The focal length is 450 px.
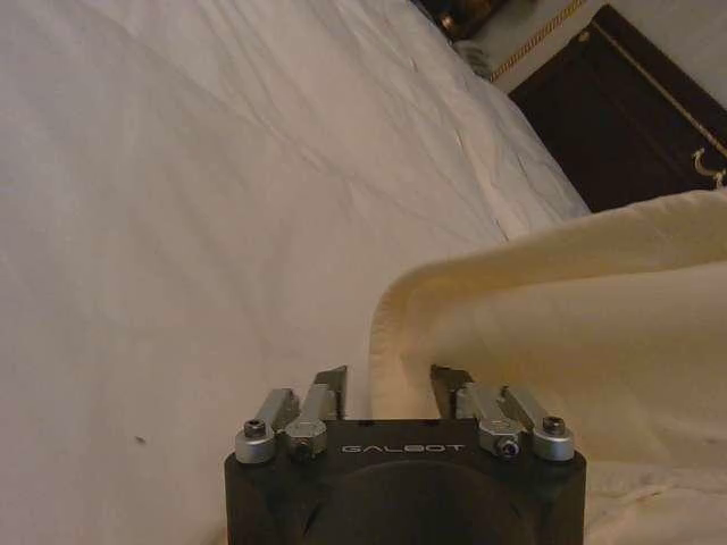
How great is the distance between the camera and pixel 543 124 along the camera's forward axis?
199.0 cm

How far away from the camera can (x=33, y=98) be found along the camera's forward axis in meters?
0.20

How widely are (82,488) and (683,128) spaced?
1995mm

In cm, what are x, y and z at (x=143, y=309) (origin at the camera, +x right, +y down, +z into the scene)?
(-9.6, 1.3, 19.3)

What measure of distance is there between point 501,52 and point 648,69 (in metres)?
0.79

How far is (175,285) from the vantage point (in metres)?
0.21

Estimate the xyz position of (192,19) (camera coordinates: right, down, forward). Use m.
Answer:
(-0.137, -0.206, 0.351)

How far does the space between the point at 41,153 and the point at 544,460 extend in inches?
8.99

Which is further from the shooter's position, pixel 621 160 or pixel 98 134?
pixel 621 160

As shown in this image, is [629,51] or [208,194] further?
[629,51]

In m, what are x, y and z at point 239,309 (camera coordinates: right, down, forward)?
(-0.066, 0.016, 0.234)

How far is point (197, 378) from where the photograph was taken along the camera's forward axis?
196 mm

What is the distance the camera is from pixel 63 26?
0.24m

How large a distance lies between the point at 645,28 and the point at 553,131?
511mm

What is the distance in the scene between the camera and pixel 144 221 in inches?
8.50

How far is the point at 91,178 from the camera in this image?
20.6 cm

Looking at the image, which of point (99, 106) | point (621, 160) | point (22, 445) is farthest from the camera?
point (621, 160)

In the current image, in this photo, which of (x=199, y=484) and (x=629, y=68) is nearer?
(x=199, y=484)

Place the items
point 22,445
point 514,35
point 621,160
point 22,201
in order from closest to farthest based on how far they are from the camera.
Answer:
point 22,445 → point 22,201 → point 621,160 → point 514,35

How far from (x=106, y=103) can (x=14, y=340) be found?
144 millimetres

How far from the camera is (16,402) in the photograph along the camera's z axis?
0.468ft

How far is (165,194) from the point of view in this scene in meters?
0.23
